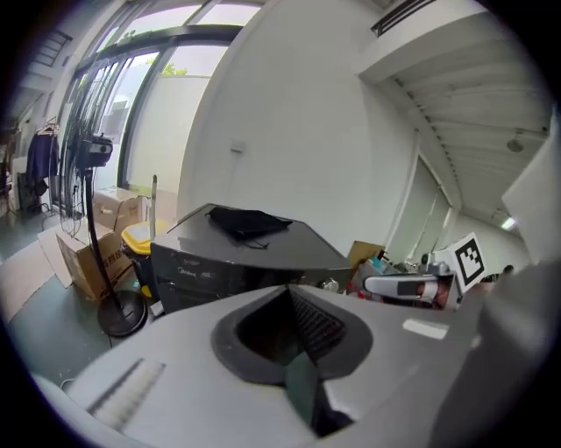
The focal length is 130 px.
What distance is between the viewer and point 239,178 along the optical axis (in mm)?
869

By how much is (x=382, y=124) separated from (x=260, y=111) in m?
1.184

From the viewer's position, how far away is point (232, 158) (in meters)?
0.817

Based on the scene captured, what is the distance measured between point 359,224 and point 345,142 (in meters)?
0.790

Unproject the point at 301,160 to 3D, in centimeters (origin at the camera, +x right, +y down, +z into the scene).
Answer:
(13.8, -46.1, 91.6)

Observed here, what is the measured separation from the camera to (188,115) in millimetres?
815

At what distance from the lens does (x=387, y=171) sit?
1.111 metres

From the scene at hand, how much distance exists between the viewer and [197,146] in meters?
0.734

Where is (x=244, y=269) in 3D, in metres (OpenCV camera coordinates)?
(-0.082, 0.099, 0.266)

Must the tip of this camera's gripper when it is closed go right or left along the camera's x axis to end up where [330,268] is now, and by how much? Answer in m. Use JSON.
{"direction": "right", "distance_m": 0.116}

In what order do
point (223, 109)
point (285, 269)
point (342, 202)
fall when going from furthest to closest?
point (342, 202) → point (223, 109) → point (285, 269)

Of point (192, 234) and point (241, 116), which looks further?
point (241, 116)

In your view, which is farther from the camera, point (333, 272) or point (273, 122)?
point (273, 122)

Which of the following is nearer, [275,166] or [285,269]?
[285,269]

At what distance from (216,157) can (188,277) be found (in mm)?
825

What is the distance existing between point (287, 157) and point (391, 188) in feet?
3.958

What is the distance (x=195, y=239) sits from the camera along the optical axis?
0.285m

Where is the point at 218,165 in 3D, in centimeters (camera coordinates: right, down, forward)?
(-44.3, -39.2, 81.1)

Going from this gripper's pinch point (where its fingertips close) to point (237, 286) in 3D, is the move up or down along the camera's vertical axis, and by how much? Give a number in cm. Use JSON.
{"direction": "down", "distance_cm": 9.4}

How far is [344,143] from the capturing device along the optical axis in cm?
93.5

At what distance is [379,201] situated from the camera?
1199 mm

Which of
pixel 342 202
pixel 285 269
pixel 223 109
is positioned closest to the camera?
pixel 285 269

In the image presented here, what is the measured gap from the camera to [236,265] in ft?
0.854

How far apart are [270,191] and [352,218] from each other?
0.817m

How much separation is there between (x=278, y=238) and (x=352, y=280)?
1.437 metres

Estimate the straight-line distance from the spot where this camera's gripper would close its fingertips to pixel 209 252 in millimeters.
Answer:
224

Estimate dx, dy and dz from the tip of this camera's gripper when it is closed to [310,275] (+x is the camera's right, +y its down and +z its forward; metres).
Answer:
(0.061, 0.079, 0.205)
